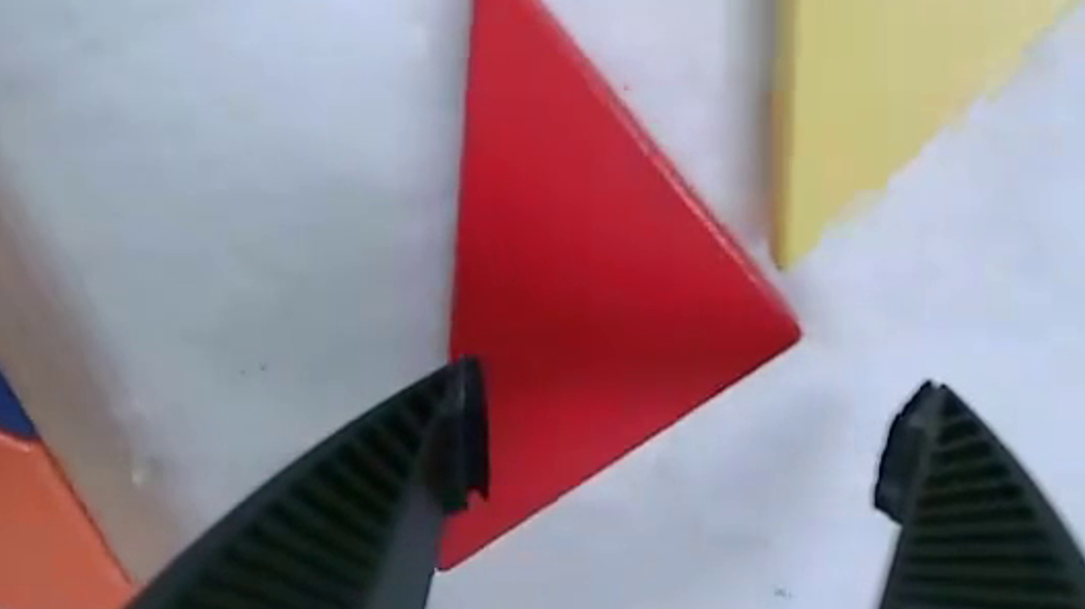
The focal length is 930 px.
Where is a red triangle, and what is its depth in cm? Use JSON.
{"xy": [610, 307], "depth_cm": 12.8}
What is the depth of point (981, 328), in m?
0.133
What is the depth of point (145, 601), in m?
0.083
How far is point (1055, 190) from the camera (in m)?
0.124
